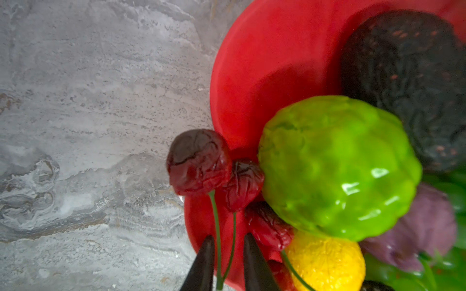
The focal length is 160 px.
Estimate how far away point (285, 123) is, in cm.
8.7
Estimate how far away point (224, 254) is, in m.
0.101
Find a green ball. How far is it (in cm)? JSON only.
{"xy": [340, 165], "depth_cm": 6.4}
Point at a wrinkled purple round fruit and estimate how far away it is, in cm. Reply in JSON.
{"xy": [403, 58], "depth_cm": 8.0}
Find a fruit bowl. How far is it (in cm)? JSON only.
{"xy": [277, 64], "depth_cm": 9.9}
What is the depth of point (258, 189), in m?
0.089
